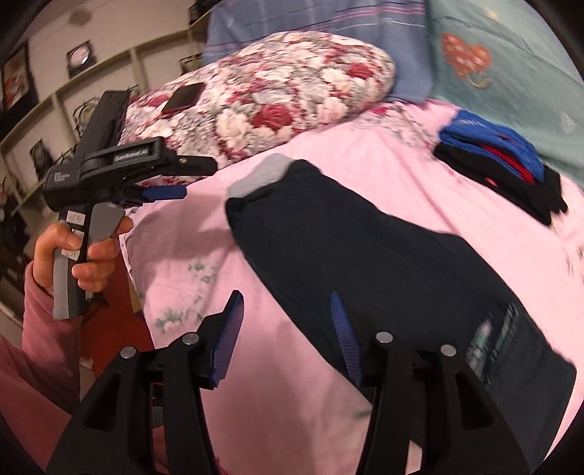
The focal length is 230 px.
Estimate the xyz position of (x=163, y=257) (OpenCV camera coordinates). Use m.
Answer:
(-0.141, 0.021, 0.223)

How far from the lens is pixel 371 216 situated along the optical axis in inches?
8.81

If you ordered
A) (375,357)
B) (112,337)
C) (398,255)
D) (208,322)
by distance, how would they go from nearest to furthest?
(375,357) → (208,322) → (398,255) → (112,337)

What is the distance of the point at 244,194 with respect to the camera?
25.1 cm

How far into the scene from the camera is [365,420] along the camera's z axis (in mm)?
107

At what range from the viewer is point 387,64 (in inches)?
16.63

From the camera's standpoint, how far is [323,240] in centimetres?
21.9

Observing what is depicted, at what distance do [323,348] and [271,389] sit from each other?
0.160 ft

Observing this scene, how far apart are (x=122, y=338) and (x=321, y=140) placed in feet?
4.156

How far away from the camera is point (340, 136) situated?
1.350 feet

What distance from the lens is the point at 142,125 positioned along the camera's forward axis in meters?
0.326

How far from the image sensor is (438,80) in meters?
0.436

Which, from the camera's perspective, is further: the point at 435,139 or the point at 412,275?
the point at 435,139

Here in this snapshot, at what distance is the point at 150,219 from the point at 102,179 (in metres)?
0.153

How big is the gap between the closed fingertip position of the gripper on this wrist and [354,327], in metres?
0.053

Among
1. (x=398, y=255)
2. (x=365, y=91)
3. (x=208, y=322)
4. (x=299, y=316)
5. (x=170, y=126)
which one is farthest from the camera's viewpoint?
(x=365, y=91)

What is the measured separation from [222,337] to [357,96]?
0.544 meters

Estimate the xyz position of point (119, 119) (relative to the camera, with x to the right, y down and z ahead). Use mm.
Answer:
(-162, -113, 145)

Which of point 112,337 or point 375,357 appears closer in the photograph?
point 375,357

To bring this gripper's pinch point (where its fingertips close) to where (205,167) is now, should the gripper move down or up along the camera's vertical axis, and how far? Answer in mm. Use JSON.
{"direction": "up", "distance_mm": 98}

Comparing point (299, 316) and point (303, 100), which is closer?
point (299, 316)

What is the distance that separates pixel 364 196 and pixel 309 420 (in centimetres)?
26.3

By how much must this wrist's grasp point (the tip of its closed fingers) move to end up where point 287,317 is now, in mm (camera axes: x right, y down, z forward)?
(-2, 27, 43)

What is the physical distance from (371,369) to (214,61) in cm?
146.6

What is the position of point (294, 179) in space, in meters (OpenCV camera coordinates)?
(0.006, -0.068, 0.255)

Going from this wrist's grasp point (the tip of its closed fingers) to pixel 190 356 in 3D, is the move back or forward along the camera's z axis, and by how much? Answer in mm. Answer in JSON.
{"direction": "back", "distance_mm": 63}

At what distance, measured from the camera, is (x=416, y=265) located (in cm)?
17.9
